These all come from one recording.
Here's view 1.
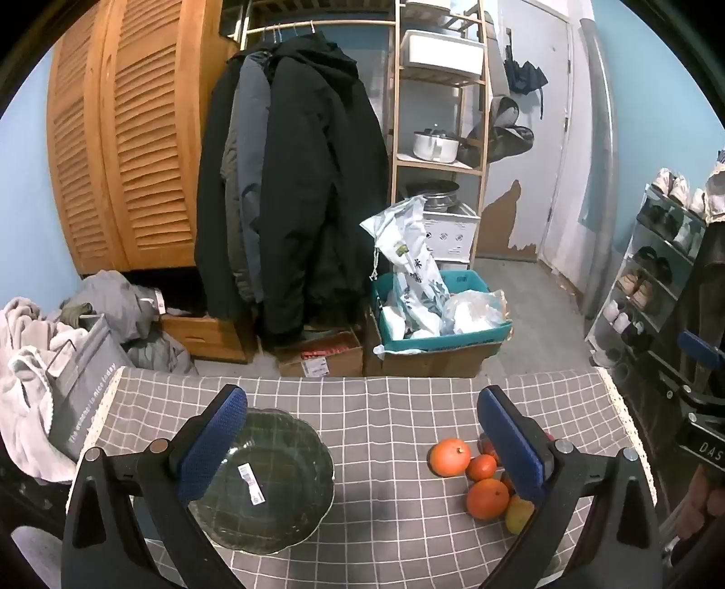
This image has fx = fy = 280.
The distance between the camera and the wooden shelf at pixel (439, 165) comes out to 740 millimetres.
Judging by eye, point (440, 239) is 835 millimetres from the camera.
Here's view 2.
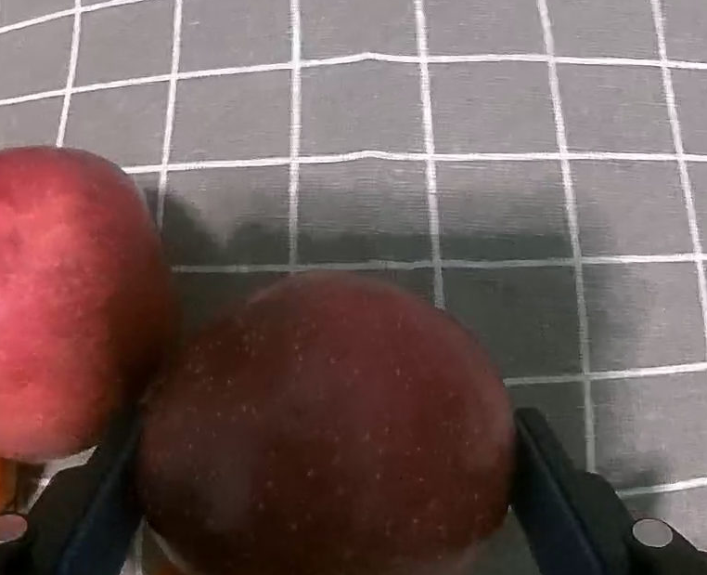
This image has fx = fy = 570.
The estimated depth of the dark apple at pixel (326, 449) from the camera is 78 millimetres.
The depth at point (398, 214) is 159 millimetres.
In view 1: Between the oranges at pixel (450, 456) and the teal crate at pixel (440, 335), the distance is 337 millimetres.
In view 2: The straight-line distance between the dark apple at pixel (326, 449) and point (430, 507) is 18 millimetres.
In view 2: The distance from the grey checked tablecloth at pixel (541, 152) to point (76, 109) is 151 millimetres.
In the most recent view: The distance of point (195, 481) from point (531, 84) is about 144 millimetres.
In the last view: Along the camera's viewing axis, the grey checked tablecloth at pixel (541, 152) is 159 millimetres out.
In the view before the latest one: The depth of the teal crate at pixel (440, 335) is 642 millimetres.
